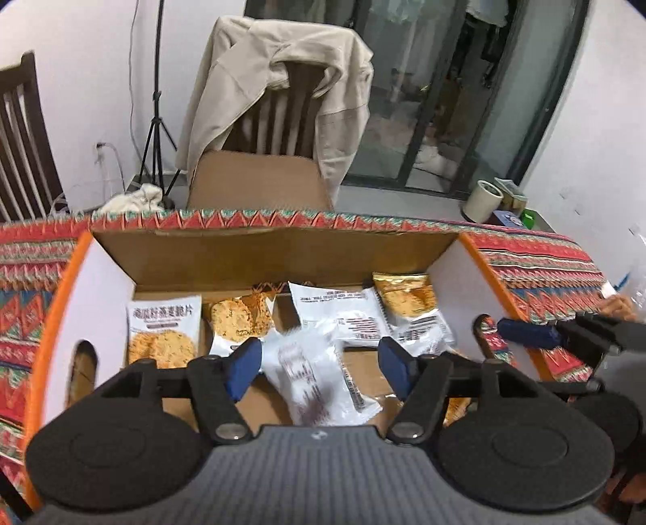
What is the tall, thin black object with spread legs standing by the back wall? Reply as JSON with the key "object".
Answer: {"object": "tripod stand"}
Taking the spot at [489, 195] as the reference, how far behind it is the spot at [446, 206] in depth?
Answer: Roughly 0.9ft farther from the camera.
Estimate how far from the lens the spot at [180, 118] is.
Answer: Depth: 4.0ft.
How far away does the cardboard box near [259, 250] sit from the point where this was shot?
Answer: I'd say 0.8ft.
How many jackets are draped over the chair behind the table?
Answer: There is one jacket draped over the chair.
Could you estimate how far the spot at [527, 148] is from the camera?
Answer: Roughly 6.1ft.
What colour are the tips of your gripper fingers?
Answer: Dark blue
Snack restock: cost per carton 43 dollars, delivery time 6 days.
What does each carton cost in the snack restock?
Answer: 43 dollars
